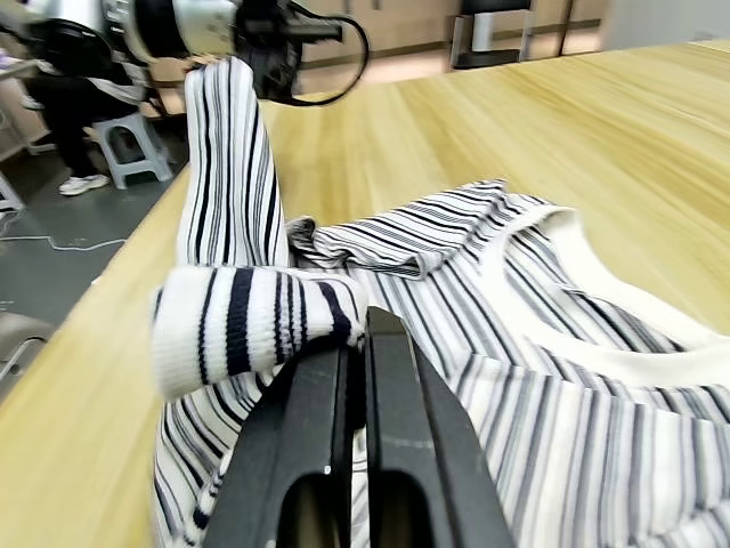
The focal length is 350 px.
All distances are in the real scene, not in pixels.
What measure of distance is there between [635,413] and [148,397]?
9.57 inches

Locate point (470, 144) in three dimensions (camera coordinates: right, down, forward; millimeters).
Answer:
(128, -181, 416)

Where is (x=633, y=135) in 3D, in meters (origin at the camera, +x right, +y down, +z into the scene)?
(0.295, -0.175, 0.377)

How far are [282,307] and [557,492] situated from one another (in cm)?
13.1

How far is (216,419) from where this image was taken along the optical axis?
0.164 metres

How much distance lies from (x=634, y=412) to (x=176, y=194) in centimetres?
44.6

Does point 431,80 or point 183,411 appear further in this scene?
point 431,80

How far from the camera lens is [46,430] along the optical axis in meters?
0.186

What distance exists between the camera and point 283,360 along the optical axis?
0.069m

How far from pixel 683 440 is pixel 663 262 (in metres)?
0.139

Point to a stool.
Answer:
[119,143]

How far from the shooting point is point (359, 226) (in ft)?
0.956

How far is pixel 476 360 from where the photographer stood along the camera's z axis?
18.1 centimetres

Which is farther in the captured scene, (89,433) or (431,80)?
(431,80)

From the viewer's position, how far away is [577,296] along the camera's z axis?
0.209m

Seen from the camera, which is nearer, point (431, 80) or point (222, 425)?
point (222, 425)

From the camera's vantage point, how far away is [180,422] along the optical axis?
0.549ft

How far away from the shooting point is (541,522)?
12.5 cm
